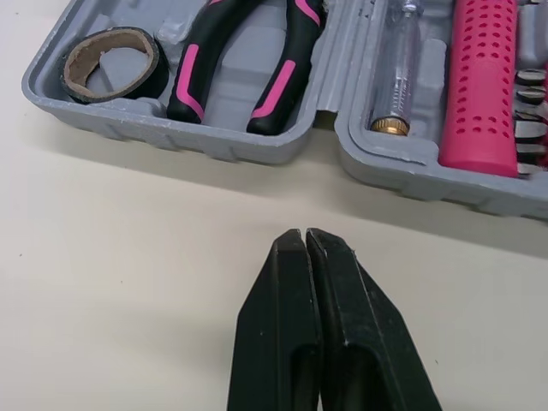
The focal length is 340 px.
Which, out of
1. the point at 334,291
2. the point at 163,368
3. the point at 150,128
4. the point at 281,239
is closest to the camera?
the point at 334,291

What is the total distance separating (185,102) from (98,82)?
0.175 feet

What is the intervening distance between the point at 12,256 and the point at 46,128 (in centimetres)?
5.9

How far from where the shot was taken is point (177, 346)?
0.364 feet

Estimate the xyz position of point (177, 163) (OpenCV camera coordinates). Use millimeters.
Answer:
(-40, -17, 137)

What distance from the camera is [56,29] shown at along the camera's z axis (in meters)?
0.146

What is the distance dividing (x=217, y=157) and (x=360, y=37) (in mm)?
74

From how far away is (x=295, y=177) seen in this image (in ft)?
0.427

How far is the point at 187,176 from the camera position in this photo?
0.135 m

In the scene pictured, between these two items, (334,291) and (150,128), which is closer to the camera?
(334,291)

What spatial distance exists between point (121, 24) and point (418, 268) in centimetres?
17.8

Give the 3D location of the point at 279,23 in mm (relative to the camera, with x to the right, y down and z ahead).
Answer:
(2, -84, 154)

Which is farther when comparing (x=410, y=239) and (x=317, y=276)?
(x=410, y=239)

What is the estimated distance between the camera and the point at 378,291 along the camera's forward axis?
0.069 meters

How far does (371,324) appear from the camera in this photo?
60 mm

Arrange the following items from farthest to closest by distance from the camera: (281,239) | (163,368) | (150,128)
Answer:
(150,128), (163,368), (281,239)

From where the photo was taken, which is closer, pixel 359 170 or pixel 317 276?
pixel 317 276

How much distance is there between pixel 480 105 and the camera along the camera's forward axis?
0.115 m

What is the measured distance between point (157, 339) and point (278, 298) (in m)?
0.068

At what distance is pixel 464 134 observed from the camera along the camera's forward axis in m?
0.113

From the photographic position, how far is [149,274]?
0.398 feet

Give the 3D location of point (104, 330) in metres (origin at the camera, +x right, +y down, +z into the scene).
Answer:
(-0.060, 0.043, 0.115)

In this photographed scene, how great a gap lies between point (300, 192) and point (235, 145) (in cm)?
3.0
